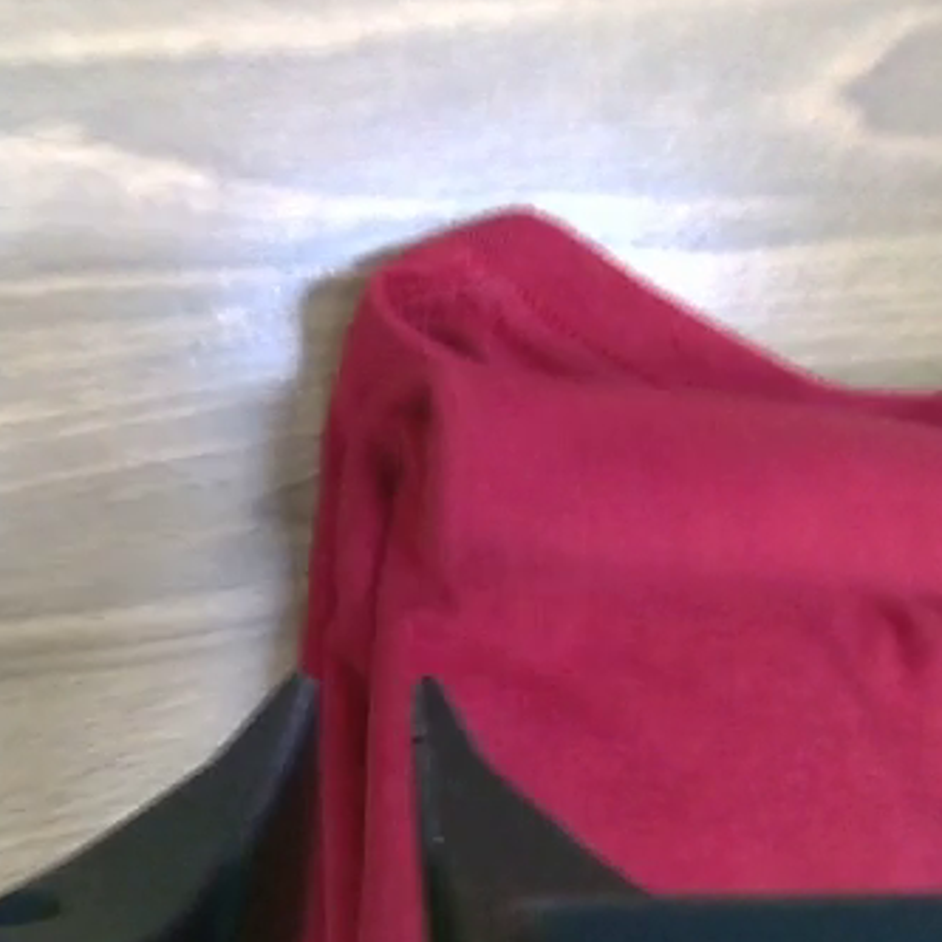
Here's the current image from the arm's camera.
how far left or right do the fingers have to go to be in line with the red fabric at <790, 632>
right by 9.2 cm
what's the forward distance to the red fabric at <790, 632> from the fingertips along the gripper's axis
approximately 6.4 cm
